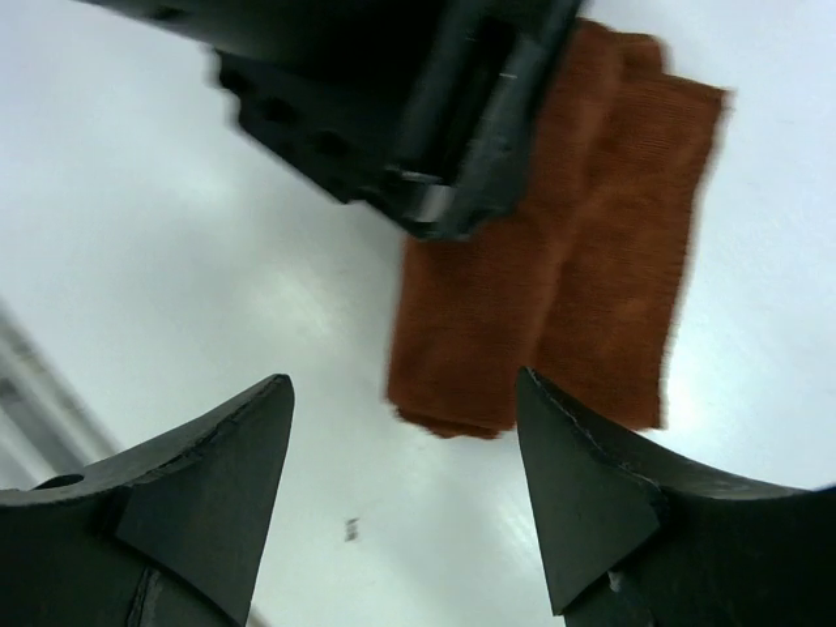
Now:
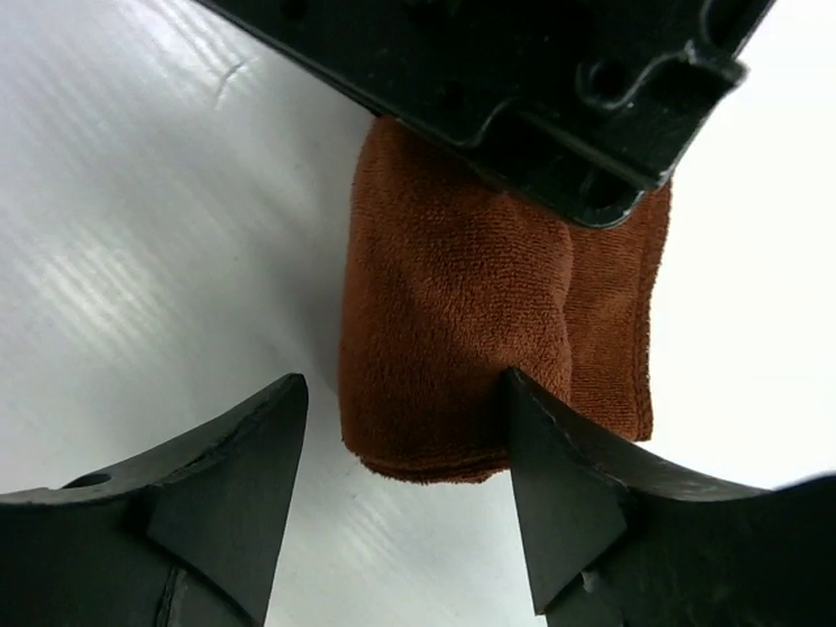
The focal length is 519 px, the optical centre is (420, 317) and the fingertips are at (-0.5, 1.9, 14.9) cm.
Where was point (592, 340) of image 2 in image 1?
[610, 339]
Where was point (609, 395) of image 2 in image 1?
[625, 385]
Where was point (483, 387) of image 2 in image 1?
[498, 378]
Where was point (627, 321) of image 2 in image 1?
[644, 324]
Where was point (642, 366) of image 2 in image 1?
[658, 362]
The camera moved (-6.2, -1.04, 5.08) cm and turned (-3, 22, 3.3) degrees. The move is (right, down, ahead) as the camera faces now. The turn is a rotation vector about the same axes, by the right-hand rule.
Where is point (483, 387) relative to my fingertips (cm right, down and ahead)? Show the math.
In image 1: (498, 378)
Lens distortion: small
With the camera's turn undone = (498, 378) rotated by (3, -22, -3.3) degrees = (299, 352)
Parallax in x = 299 − 483 = -184 px
Pixels from centre = 299 − 420 = -121 px
Depth = (focal length × move right − pixels from centre × move ahead) ÷ parallax = (519 × (-6.2) − (-121) × 5.08) ÷ (-184) = (-3217.8 − (-614.68)) ÷ (-184) = -2603.12 ÷ (-184) = 14.1 cm
Right of the camera = (x − centre x) × depth ÷ focal length = (483 − 420) × 14.1 ÷ 519 = 1.7 cm
Down from the camera = (y − centre y) × depth ÷ focal length = (387 − 317) × 14.1 ÷ 519 = 1.9 cm
Offset = (right, down, depth) − fingertips = (1.7, 1.9, 14.1) − (-0.5, 1.9, 14.9) = (2.2, 0.0, -0.8) cm
Between the fingers? maybe
